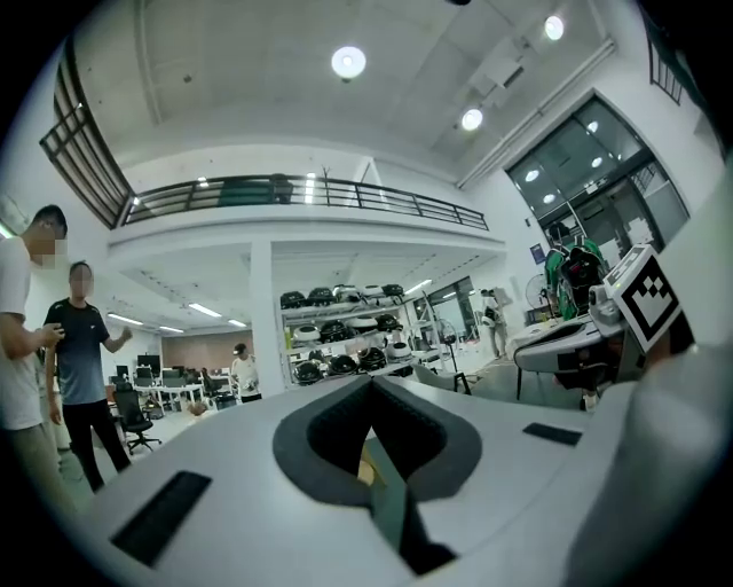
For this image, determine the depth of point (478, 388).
Approx. 2227 mm
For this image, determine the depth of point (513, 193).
Approx. 3436 mm
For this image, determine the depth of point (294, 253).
Approx. 2612 mm
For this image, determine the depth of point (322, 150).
Approx. 3245 mm
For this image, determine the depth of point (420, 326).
Approx. 2279 mm
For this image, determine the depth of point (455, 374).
Approx. 1423 mm
